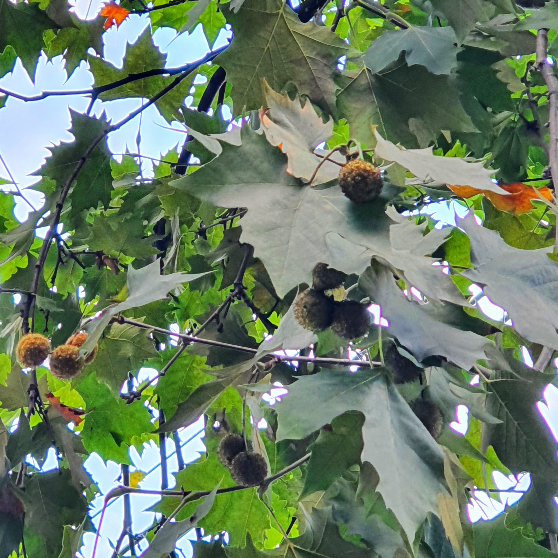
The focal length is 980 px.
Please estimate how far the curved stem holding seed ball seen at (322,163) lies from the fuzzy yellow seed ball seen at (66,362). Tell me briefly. Around 11.3 inches.
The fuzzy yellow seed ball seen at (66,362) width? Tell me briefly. Maybe 1.1 inches.
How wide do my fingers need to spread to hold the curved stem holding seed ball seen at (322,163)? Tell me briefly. Just about 0.1 inches.
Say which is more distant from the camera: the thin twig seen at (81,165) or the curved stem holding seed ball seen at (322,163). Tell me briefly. The thin twig is further.
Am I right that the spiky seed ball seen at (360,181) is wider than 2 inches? No.
